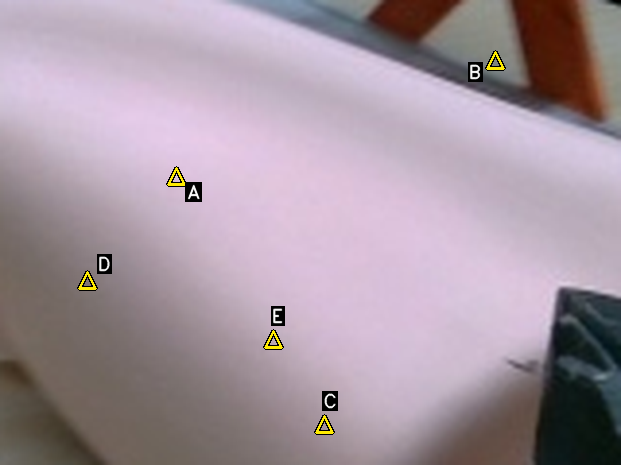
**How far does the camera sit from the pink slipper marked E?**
About 14.8 centimetres.

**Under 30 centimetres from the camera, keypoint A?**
Yep.

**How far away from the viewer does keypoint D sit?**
About 15.2 centimetres.

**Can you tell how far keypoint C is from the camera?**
About 14.6 centimetres.

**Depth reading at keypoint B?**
About 49.2 centimetres.

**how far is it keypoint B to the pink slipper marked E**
About 37.7 centimetres.

